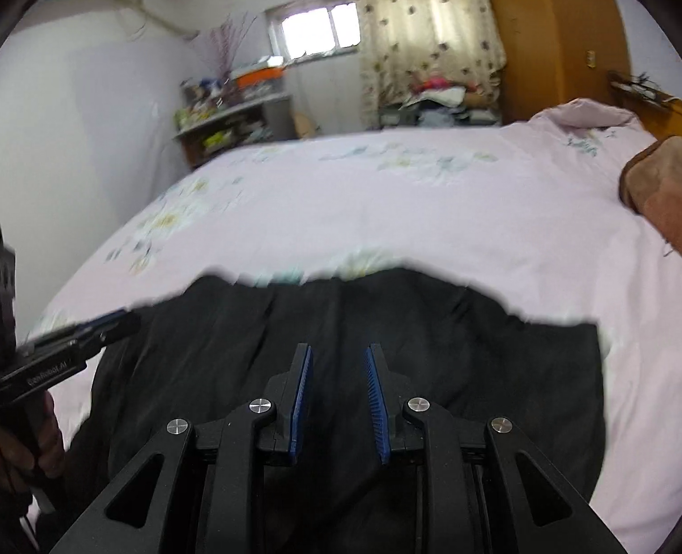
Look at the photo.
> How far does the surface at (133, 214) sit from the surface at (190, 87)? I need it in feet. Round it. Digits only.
3
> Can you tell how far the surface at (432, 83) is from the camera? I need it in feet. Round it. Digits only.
4
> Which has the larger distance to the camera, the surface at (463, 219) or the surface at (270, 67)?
surface at (270, 67)
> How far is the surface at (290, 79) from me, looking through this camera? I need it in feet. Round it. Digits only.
5
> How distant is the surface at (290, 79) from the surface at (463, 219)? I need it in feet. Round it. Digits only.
6
